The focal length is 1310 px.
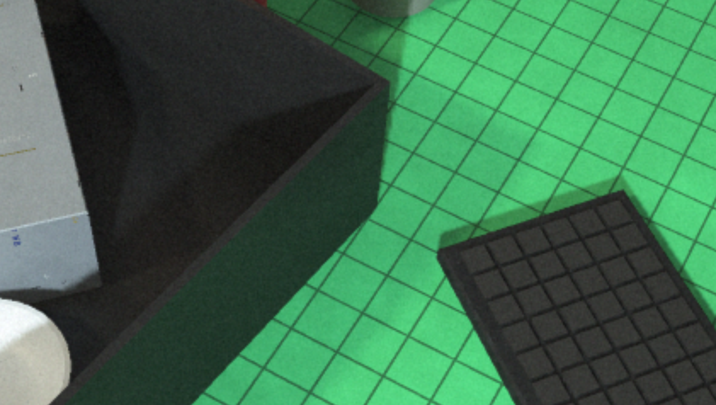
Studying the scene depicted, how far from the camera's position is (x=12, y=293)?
2.478 feet

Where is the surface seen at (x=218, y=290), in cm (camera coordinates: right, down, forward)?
(-7.2, 4.5, 68.4)

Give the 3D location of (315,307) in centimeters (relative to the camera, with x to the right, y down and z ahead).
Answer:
(-2.5, 6.2, 78.2)

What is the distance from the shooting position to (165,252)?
796 mm

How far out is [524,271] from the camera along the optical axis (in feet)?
2.574

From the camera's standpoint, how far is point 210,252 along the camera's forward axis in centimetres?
65.7

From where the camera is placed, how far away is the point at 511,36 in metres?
0.922

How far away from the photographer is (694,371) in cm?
75.0

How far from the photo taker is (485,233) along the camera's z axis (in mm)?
805

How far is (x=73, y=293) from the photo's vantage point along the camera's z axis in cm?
77.5

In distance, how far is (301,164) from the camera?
2.274ft
